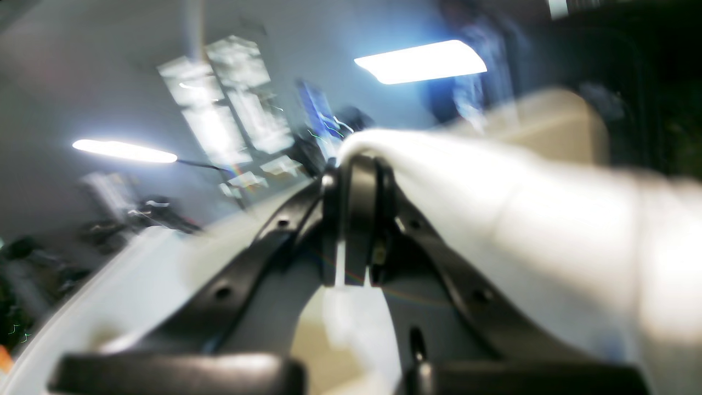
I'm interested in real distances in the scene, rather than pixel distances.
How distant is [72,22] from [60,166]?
955 millimetres

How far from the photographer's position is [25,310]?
1.658 m

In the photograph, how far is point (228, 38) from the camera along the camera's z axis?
2034 mm

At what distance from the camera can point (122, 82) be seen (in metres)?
1.995

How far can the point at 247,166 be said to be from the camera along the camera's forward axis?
89.53 inches

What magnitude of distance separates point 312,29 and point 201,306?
2.342 metres

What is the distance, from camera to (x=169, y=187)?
86.57 inches

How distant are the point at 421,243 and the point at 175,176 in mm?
2512

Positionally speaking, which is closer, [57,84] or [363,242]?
[363,242]

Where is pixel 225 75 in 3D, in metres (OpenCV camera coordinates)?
(-0.928, -0.881, 2.099)

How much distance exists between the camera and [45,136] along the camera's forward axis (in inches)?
78.59

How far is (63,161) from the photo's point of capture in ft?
6.721

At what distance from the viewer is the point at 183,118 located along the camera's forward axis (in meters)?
2.109

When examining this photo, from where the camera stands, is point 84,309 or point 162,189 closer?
point 84,309

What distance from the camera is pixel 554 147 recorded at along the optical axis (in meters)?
0.473

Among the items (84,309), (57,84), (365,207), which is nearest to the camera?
(365,207)

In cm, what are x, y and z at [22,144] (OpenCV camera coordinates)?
(-228.8, -38.7, 198.7)

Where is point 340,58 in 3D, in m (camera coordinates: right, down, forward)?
(-0.119, -1.009, 2.110)

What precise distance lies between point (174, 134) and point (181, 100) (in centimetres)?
24.5

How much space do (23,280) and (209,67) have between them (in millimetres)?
1683

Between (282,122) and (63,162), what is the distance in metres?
1.539

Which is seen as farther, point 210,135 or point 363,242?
point 210,135

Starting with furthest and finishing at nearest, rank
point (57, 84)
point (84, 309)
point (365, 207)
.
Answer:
point (57, 84) → point (84, 309) → point (365, 207)
